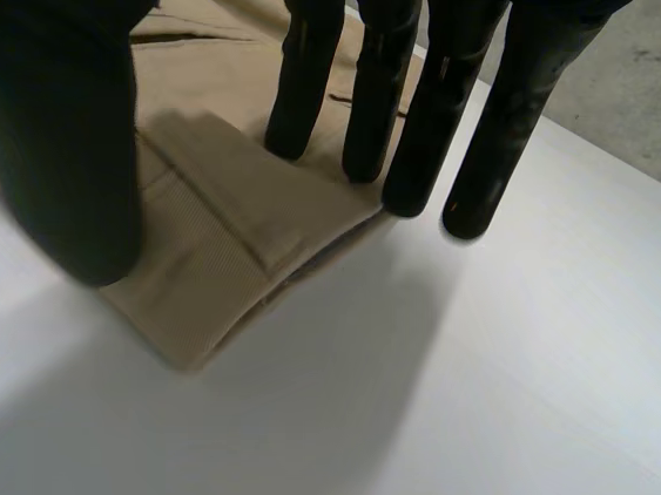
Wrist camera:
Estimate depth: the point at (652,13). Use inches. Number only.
20.8
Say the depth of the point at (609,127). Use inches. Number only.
23.1
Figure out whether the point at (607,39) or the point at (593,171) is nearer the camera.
point at (593,171)
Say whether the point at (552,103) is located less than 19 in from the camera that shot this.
No.
